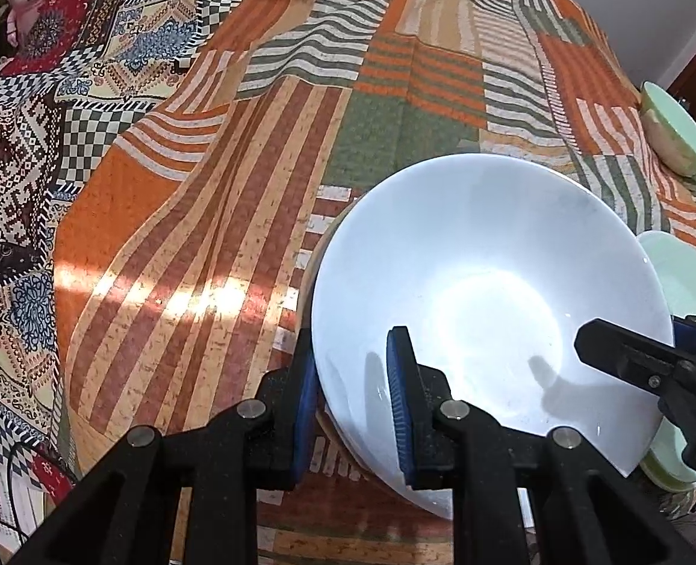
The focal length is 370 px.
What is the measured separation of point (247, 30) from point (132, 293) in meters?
0.36

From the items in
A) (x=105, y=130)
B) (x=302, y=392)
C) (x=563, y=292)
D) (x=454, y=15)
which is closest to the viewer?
(x=302, y=392)

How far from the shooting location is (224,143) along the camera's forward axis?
0.28 m

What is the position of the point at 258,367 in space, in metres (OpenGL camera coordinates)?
(-0.041, -0.039, -0.164)

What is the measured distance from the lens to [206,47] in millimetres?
361

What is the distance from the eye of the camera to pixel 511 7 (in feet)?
1.44

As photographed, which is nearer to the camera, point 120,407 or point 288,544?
point 288,544

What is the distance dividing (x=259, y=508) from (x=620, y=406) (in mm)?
160

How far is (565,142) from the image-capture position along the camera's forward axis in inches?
10.79

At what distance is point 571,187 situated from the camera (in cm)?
14.2

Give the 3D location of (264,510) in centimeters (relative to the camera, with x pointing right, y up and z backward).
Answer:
(-3.7, -10.3, -14.0)

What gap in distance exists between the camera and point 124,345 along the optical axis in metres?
0.17

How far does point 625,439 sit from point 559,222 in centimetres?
10.2

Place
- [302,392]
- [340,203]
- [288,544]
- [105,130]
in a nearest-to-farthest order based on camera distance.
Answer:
[302,392] → [288,544] → [340,203] → [105,130]

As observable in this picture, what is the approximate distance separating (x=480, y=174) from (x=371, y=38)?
0.25 meters

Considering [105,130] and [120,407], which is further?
[105,130]

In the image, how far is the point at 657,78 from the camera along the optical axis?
4.888 ft

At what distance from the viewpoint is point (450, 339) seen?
0.15 m

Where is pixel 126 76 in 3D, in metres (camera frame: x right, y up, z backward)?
(-0.286, 0.252, -0.354)

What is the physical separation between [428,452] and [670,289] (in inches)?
10.49

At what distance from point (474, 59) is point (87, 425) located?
0.45 metres

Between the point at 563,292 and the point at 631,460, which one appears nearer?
the point at 631,460

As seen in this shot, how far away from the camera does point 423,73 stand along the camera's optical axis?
0.29 m
